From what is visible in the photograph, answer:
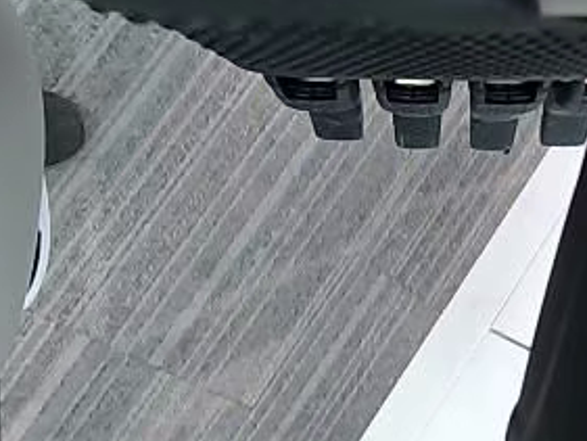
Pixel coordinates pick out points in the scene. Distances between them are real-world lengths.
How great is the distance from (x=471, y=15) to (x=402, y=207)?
0.740 metres

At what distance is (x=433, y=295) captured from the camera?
82.9cm

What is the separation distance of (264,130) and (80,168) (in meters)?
0.179

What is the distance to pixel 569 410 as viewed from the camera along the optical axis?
1.91 inches

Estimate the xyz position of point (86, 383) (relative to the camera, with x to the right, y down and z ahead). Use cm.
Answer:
(-20.4, 16.8, 71.7)

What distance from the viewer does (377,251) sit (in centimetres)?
79.2

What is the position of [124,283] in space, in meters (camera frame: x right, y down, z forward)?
(-0.165, 0.064, 0.709)

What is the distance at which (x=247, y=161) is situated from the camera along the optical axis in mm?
723

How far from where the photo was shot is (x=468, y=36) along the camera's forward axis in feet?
0.218

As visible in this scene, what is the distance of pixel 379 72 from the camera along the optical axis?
0.086 meters

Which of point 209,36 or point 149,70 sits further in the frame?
point 149,70

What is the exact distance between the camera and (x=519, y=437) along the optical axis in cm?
5.7

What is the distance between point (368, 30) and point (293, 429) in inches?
30.94

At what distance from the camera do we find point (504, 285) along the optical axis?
76.1cm

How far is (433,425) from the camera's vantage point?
2.394 feet

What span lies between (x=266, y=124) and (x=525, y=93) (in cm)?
62.3

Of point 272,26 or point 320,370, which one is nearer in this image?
point 272,26

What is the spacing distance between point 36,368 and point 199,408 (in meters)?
0.167

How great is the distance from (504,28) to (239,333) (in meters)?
0.716

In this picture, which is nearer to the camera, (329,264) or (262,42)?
(262,42)

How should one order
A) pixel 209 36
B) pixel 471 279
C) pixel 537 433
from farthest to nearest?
pixel 471 279
pixel 209 36
pixel 537 433

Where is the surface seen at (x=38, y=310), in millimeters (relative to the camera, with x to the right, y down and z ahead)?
(-237, 88, 692)

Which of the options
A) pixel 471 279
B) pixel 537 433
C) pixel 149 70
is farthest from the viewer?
pixel 471 279
